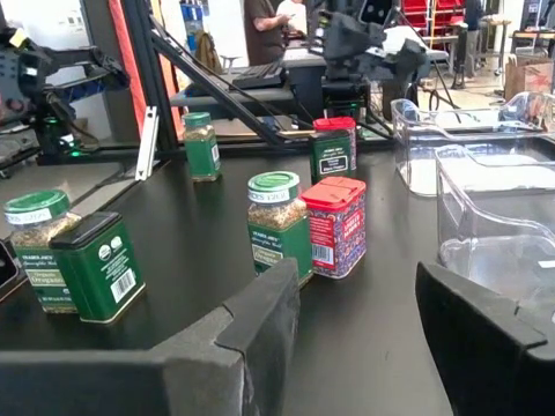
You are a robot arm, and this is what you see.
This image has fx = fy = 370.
Q: If the green lid at (37, 207) is struck on the side facing toward the green-lidded jar at (276, 212), which way does it get knocked from the camera's view, left or right?
A: left
Q: From the camera's view, the space between the green lid at (37, 207) and the green-lidded jar at (276, 212) lies on which side of the green lid at (37, 207), left or right?
A: right
